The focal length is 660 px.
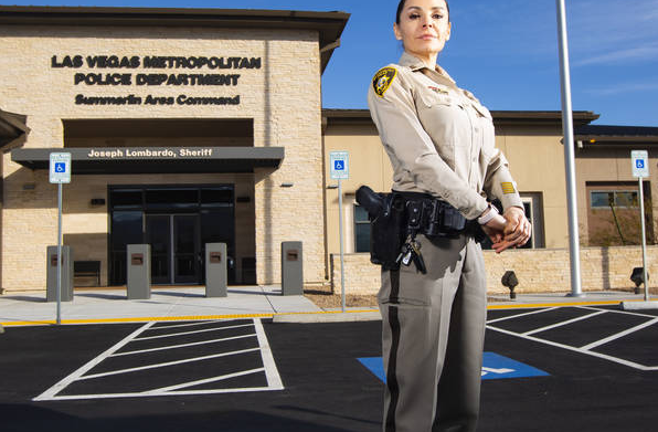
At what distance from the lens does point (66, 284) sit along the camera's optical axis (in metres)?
15.1

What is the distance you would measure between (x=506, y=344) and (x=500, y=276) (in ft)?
27.8

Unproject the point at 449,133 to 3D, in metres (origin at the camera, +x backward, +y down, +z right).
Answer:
(-2.54, -0.32, 0.47)

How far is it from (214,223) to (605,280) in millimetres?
11669

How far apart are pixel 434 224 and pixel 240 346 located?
20.0 ft

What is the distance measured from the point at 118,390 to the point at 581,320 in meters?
7.05

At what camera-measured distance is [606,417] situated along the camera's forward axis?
4.35m

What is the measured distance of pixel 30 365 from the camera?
705 cm

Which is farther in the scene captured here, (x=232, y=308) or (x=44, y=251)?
(x=44, y=251)

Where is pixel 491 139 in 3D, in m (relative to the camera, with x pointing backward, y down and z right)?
(-2.79, -0.32, 0.69)

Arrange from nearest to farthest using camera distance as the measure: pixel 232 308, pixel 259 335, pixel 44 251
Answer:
pixel 259 335 → pixel 232 308 → pixel 44 251

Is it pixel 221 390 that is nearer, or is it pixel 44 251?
pixel 221 390

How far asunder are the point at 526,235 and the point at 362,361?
4479 mm

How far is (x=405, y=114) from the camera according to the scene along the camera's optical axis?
2510 mm

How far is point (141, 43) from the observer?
63.3 ft

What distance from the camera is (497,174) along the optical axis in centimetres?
280

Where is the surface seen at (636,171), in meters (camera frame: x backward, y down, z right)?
(-11.97, -0.81, 5.63)

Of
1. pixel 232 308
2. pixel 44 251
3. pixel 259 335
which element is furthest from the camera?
pixel 44 251

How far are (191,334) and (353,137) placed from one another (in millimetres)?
12827

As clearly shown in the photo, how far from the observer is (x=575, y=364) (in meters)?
6.42

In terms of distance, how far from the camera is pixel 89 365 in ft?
22.8

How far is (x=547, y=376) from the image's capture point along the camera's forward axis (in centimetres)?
582
